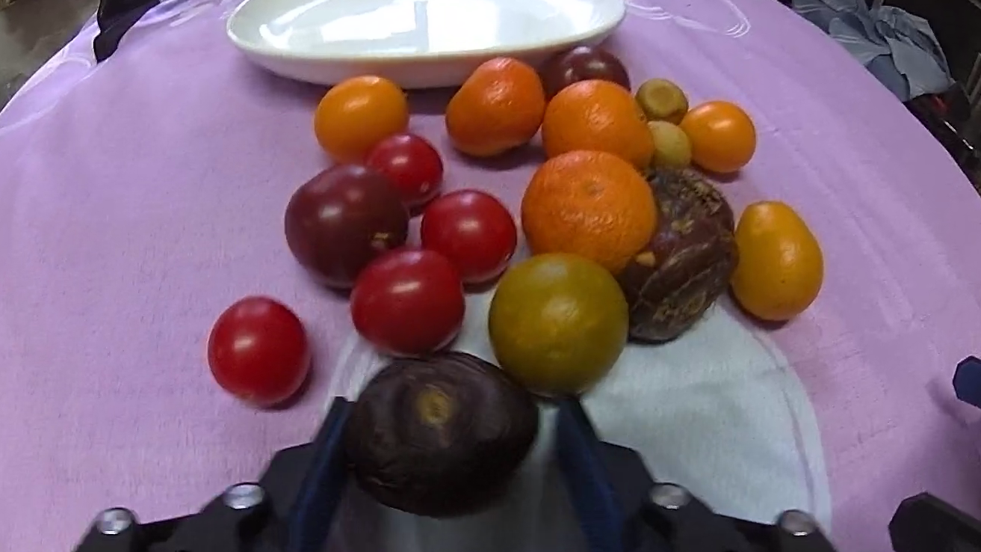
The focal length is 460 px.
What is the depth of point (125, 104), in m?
0.236
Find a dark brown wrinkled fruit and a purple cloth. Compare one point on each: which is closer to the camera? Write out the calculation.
Dark brown wrinkled fruit: pixel (438, 431), depth ≈ 10.0 cm
Purple cloth: pixel (60, 290), depth ≈ 15.1 cm
Comparison: 10.0 < 15.1
Closer to the camera: dark brown wrinkled fruit
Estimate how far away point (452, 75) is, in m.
0.188
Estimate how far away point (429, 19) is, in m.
0.271
